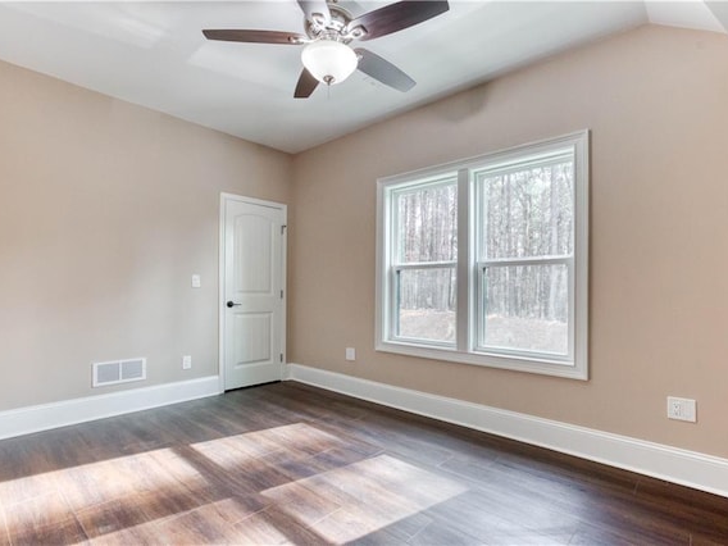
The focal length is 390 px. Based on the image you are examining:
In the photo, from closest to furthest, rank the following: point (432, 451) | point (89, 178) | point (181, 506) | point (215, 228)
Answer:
point (181, 506) < point (432, 451) < point (89, 178) < point (215, 228)

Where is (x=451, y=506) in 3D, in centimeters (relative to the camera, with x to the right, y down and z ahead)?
(45, 121, 202)

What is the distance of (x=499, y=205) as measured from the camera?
3.15m

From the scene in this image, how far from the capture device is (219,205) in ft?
13.8

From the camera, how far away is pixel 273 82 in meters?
3.20

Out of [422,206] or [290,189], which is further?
[290,189]

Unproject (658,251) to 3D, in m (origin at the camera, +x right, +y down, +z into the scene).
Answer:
(1.78, -0.13, 2.36)

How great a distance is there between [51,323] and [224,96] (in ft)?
7.74

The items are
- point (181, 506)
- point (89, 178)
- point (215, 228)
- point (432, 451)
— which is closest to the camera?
point (181, 506)

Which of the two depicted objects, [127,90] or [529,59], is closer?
[529,59]

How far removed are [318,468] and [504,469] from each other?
3.78 ft

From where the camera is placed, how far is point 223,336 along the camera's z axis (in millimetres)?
4197

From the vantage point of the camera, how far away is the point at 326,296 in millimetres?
4466

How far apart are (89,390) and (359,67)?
11.0 feet

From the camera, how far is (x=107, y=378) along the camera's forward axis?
3.42 metres

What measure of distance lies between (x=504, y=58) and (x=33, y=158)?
3.67 meters

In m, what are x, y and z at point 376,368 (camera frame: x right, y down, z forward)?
(0.12, 0.96, 3.92)

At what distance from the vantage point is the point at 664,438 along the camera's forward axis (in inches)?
90.6

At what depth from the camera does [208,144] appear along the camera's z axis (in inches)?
163

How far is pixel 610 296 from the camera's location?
2.52 metres

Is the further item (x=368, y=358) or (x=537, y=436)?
(x=368, y=358)

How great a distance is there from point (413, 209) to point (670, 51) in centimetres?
212

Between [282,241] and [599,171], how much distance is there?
11.1 ft
